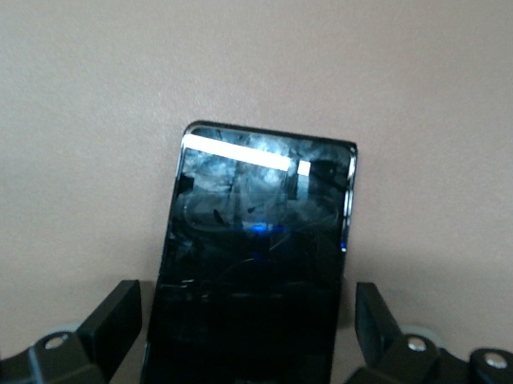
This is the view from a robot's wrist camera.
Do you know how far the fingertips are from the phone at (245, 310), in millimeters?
The gap between the jaw tips and the phone at (245, 310) is about 18 millimeters.
